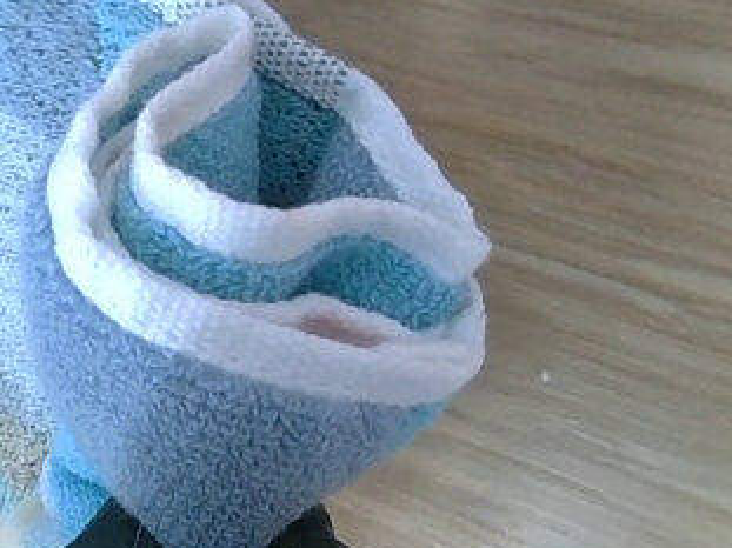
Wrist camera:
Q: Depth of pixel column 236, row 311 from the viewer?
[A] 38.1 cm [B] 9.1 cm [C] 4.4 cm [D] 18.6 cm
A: [B] 9.1 cm
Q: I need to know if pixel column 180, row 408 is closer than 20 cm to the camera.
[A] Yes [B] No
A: [A] Yes
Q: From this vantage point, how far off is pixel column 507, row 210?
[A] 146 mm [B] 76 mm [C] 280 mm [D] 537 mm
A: [A] 146 mm
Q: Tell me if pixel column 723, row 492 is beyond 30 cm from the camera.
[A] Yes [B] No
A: [B] No
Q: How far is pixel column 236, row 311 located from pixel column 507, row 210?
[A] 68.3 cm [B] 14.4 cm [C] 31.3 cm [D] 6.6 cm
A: [D] 6.6 cm
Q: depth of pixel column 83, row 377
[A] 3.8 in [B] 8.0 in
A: [A] 3.8 in
